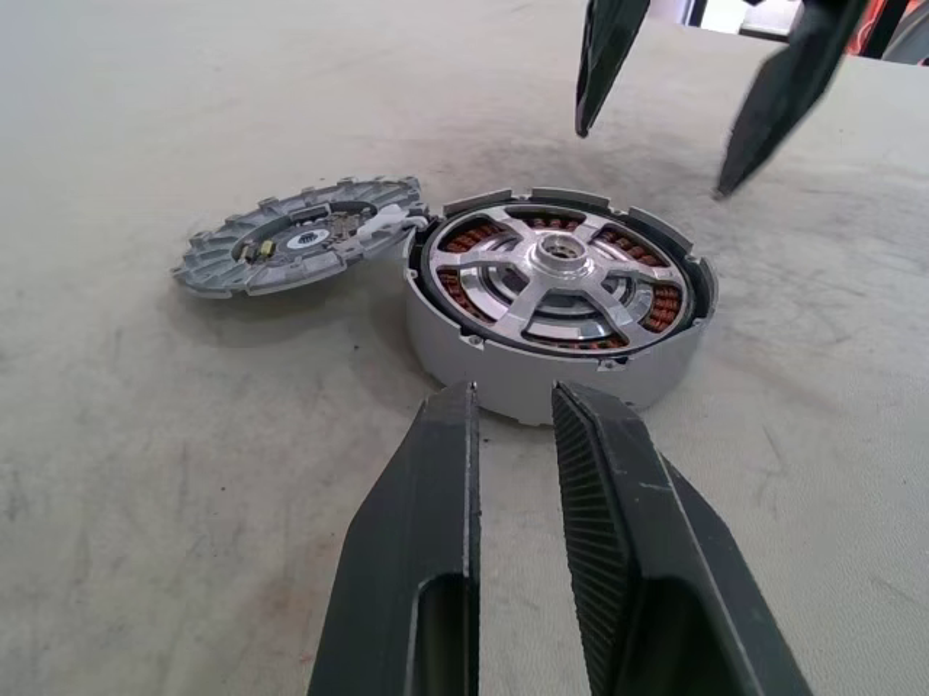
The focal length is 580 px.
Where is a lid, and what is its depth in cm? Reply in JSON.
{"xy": [298, 251], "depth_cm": 18.6}
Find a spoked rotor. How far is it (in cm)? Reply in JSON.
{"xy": [559, 277], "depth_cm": 16.7}
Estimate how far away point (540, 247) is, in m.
0.172
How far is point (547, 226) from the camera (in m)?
0.195
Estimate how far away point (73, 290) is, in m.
0.189
